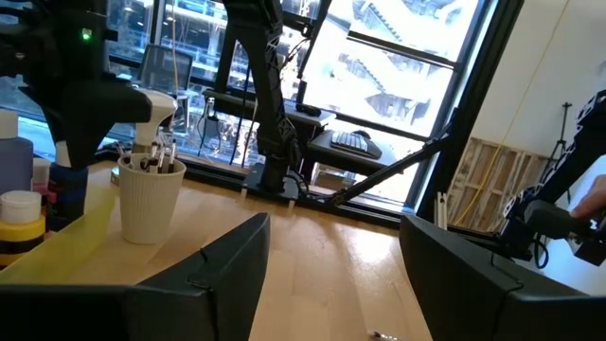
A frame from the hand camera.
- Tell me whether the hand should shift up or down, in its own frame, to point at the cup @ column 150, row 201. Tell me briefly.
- Shift down.
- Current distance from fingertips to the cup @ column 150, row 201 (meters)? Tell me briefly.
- Close to 0.353 meters.
